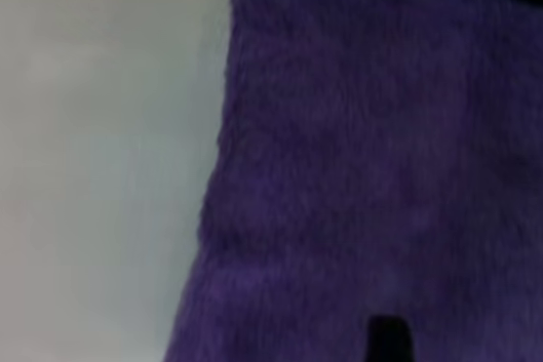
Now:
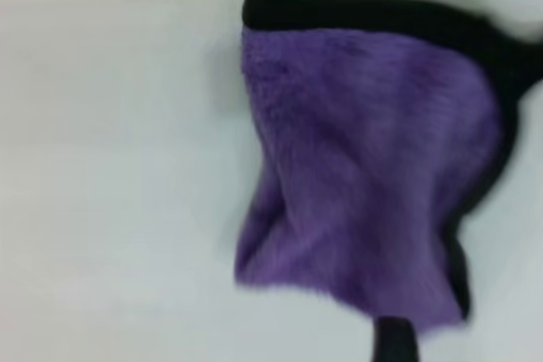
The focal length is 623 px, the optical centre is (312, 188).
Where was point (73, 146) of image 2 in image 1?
[139, 133]
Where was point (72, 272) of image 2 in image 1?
[92, 325]
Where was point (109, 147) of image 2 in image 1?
[188, 142]
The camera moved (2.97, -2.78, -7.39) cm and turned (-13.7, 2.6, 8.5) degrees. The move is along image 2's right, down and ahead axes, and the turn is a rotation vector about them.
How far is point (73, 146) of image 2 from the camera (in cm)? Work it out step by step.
Match in image 1: (139, 133)
Lens distortion: small
Without the rotation = (139, 133) rotated by (13.7, -2.6, -8.5) degrees = (81, 6)
Shift in y = 6 - 146 = -140 px
Pixels from centre = 6 - 188 = -182 px
Depth = (focal length * move down - pixels from centre * move ahead) / shift = (623 * (-2.78) - (-182) * (-7.39)) / (-140) = (-1731.94 - 1344.98) / (-140) = -3076.92 / (-140) = 22.0 cm
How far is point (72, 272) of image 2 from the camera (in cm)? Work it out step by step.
Match in image 1: (92, 325)
Lens distortion: small
Without the rotation = (92, 325) rotated by (13.7, -2.6, -8.5) degrees = (78, 208)
Shift in y = 208 - 272 = -64 px
Pixels from centre = 208 - 188 = 20 px
Depth = (focal length * move down - pixels from centre * move ahead) / shift = (623 * (-2.78) - 20 * (-7.39)) / (-64) = (-1731.94 - (-147.8)) / (-64) = -1584.14 / (-64) = 24.8 cm
